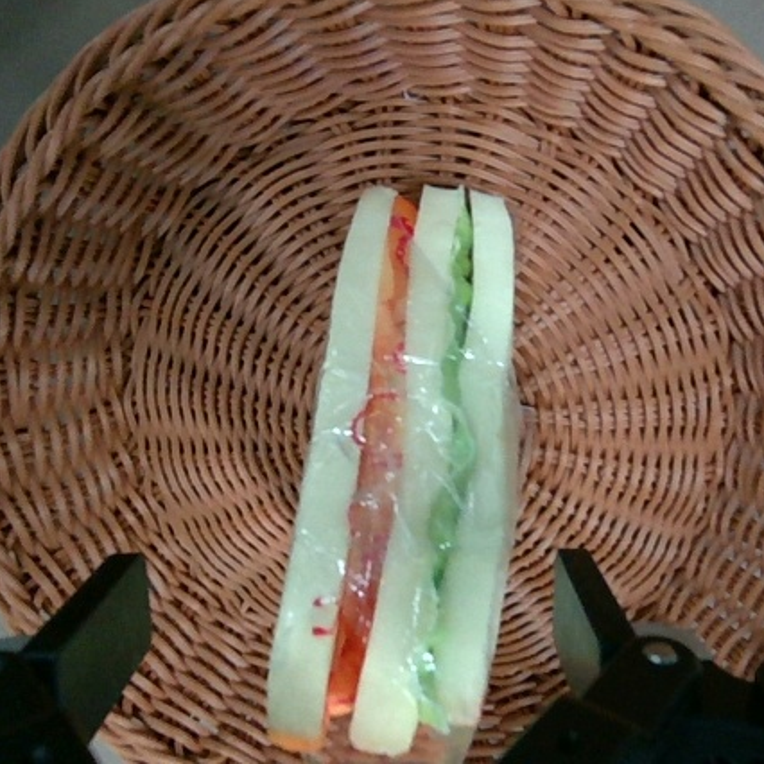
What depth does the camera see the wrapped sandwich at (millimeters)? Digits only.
146
